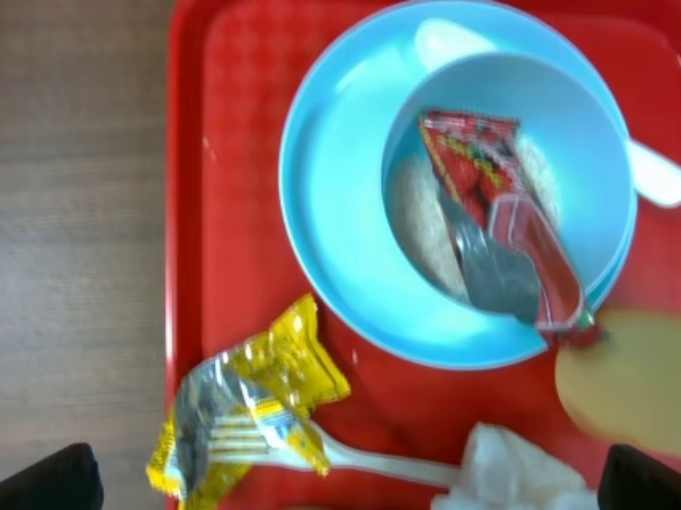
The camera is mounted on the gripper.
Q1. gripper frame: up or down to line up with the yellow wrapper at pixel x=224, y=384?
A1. Down.

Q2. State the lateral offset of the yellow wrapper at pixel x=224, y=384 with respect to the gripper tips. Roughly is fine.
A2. Left 57 millimeters.

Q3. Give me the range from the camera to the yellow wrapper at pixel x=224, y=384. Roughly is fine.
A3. Around 229 millimeters.

